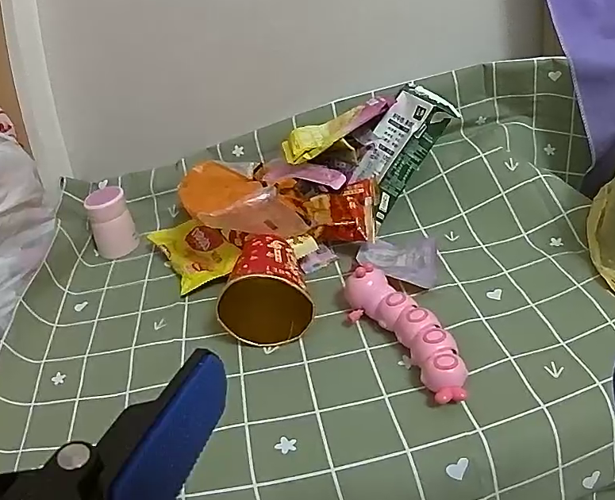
Prompt: Camera distance of the green-and-white carton located at [411, 140], in inches? Number only.
Response: 18.8

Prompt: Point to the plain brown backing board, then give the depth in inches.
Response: not in this picture

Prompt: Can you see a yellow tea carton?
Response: no

Prompt: Estimate the camera's range to the surface at [526, 113]. Answer in inches. Number only.
Response: 20.8

